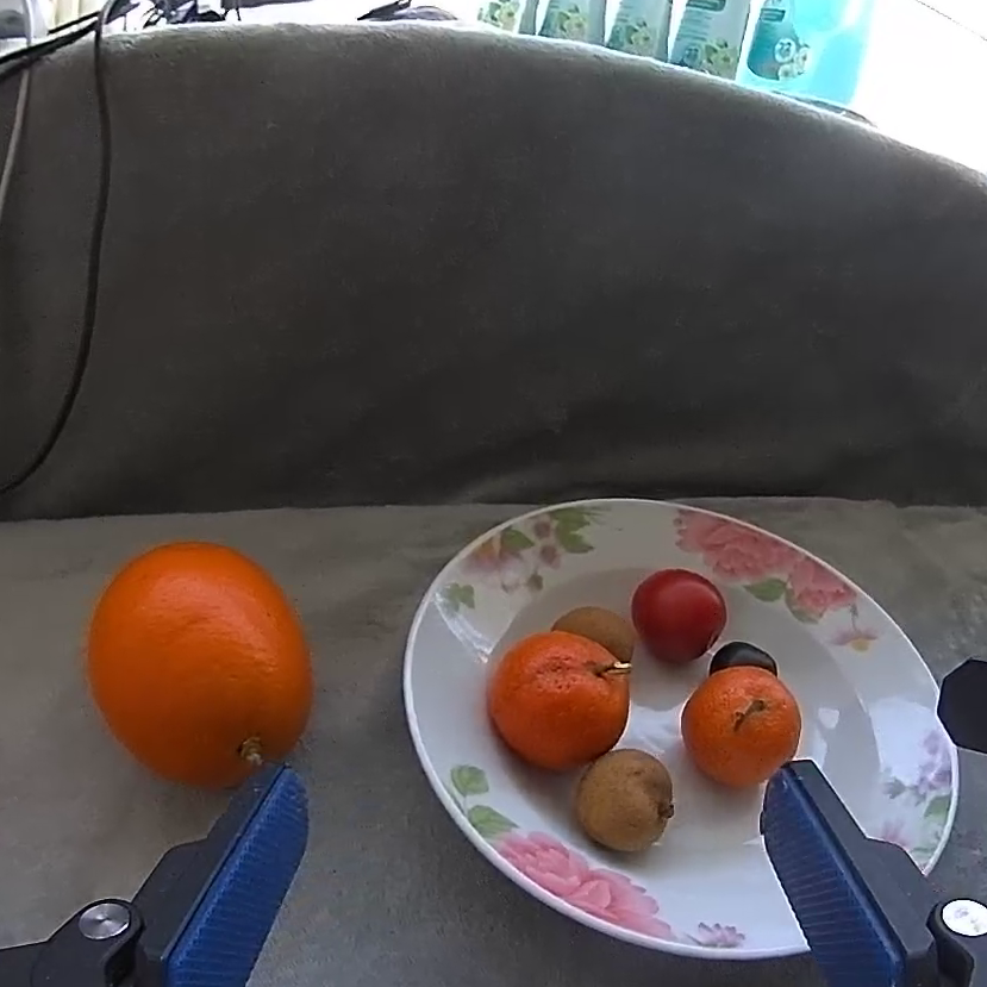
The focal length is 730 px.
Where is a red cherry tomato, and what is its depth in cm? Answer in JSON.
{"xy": [679, 614], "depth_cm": 24.3}
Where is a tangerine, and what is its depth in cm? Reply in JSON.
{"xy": [195, 641], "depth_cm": 16.4}
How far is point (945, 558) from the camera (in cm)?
34.6
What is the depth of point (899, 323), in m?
0.329
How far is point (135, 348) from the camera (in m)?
0.245
